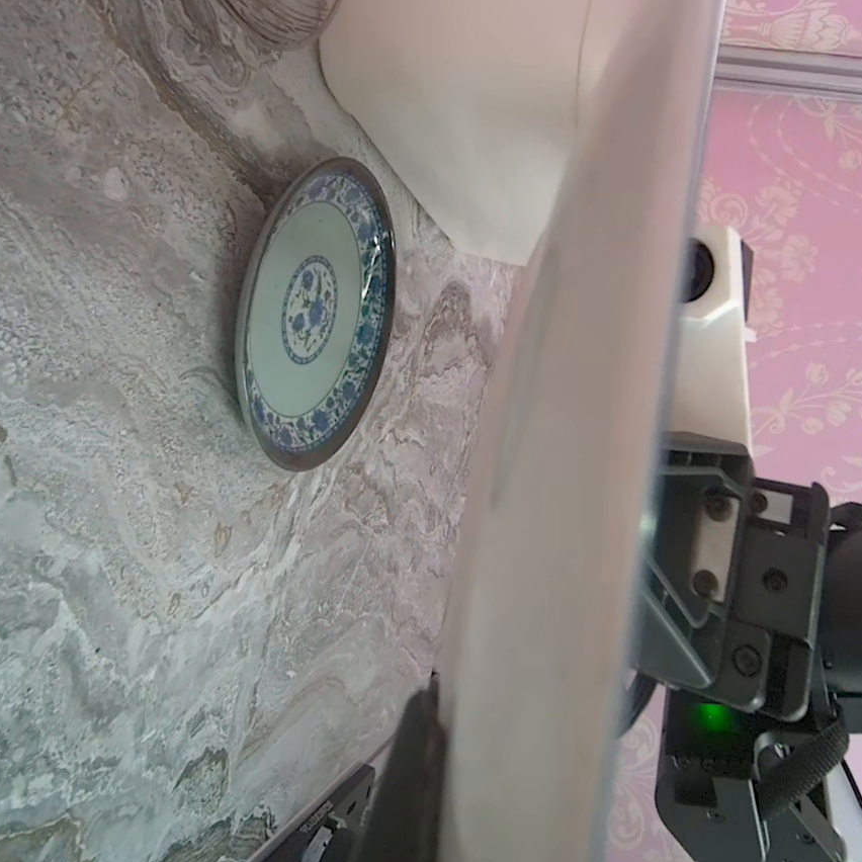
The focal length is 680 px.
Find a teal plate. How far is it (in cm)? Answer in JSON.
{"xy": [315, 307], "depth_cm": 36.5}
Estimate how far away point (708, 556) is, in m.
0.193
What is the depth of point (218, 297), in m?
0.293
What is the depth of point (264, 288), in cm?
31.8
